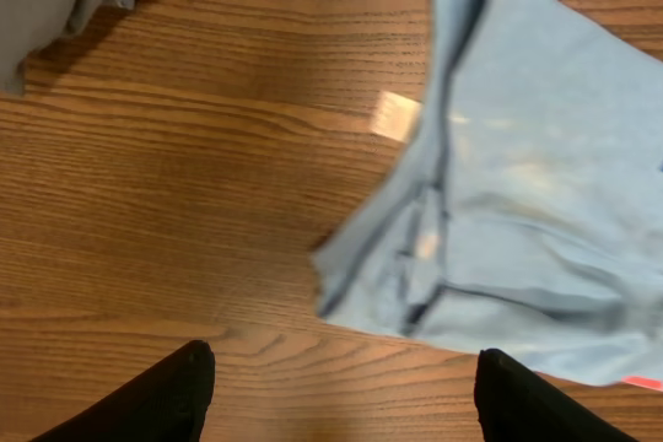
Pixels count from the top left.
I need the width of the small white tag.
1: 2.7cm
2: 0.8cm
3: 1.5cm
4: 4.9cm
1

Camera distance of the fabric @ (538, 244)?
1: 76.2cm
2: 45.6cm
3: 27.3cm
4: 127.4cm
3

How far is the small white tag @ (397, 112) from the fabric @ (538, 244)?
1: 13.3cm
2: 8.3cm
1

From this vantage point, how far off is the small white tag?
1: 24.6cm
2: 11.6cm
1

